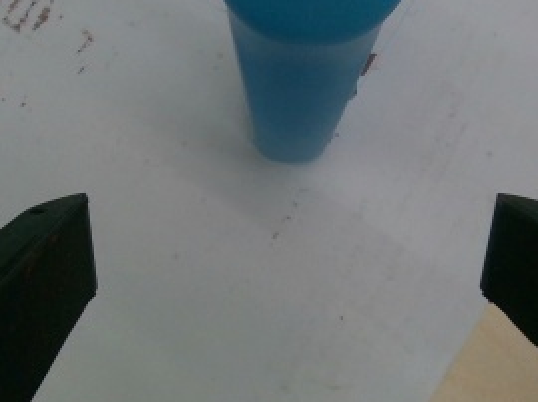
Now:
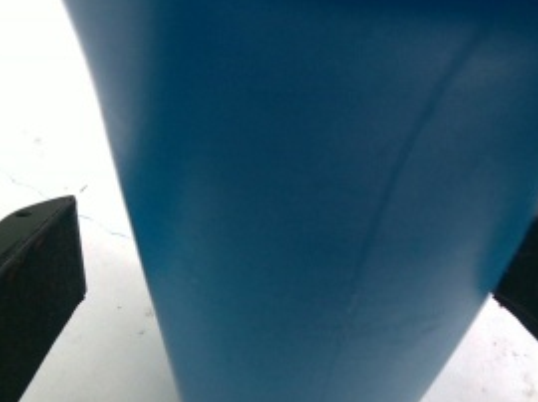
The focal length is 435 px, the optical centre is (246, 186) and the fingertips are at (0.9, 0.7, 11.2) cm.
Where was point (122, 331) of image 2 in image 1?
[203, 66]
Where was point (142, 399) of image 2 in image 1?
[220, 106]
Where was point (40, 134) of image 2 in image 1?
out of view
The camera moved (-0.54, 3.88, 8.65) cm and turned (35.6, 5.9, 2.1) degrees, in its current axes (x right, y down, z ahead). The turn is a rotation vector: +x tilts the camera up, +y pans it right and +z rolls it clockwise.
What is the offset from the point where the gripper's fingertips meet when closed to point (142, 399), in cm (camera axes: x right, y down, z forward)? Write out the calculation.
Match in image 1: (220, 106)
Lens distortion: small
Without the rotation = (220, 106) rotated by (-35.6, -5.9, -2.1) degrees = (171, 394)
Shift in x = 171 - 142 = 29 px
Pixels from centre = 171 - 246 = -75 px
Depth = (focal length * move right - pixels from centre * move ahead) / shift = (435 * (-0.54) - (-75) * 8.65) / 29 = (-234.9 - (-648.75)) / 29 = 413.85 / 29 = 14.3 cm
Right of the camera = (x - centre x) * depth / focal length = (142 - 246) * 14.3 / 435 = -3.4 cm
Down from the camera = (y - centre y) * depth / focal length = (399 - 186) * 14.3 / 435 = 7.0 cm
Offset = (right, down, depth) - fingertips = (-3.4, 7.0, 14.3) - (0.9, 0.7, 11.2) = (-4.3, 6.3, 3.1) cm
Between the fingers? no
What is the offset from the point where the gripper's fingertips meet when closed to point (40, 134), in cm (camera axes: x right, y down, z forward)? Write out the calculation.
Match in image 1: out of view, so can't triangulate
Estimated depth ~ 23.8 cm
Right of the camera = (x - centre x) * depth / focal length = (40 - 246) * 23.8 / 435 = -11.3 cm
Down from the camera = (y - centre y) * depth / focal length = (134 - 186) * 23.8 / 435 = -2.8 cm
Offset = (right, down, depth) - fingertips = (-11.3, -2.8, 23.8) - (0.9, 0.7, 11.2) = (-12.2, -3.5, 12.6) cm
Between the fingers? no
